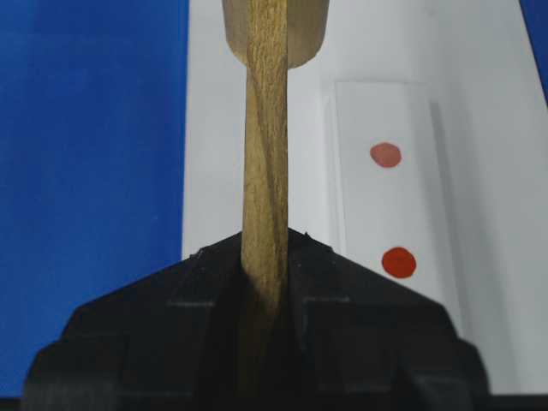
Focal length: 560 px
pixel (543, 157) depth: 327 mm
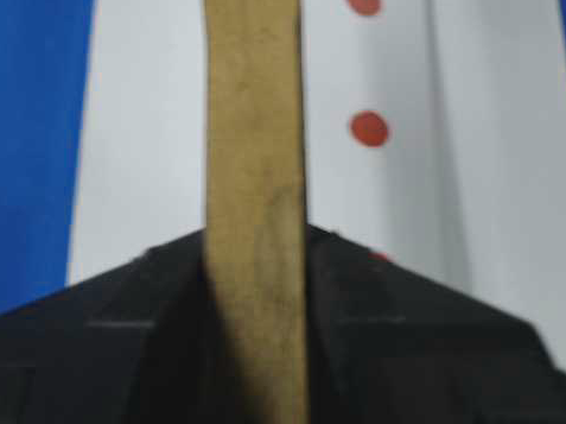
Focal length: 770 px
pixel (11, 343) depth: 82 mm
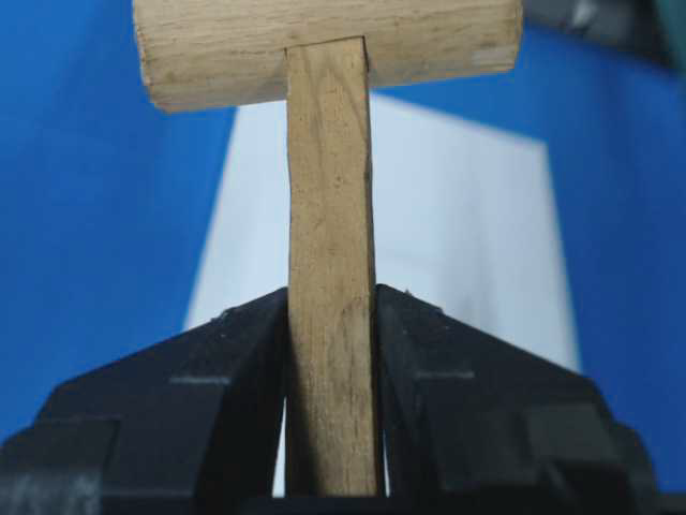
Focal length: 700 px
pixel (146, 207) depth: 374 mm
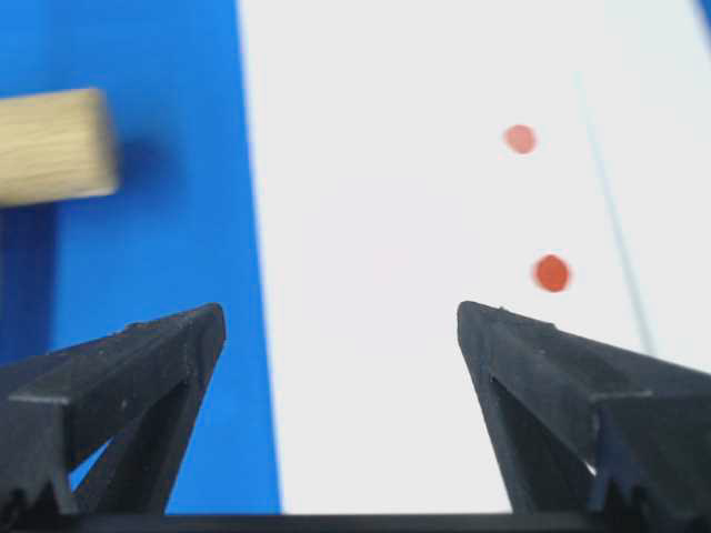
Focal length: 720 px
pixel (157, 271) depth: 293 mm
